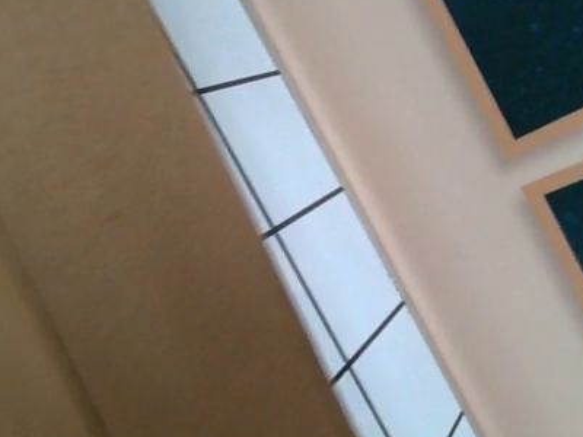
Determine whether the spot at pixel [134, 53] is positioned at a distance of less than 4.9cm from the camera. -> No.
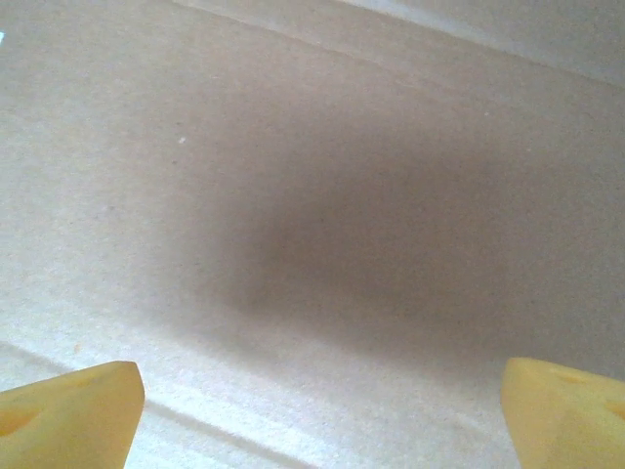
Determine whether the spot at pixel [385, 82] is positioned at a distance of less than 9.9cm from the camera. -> No.
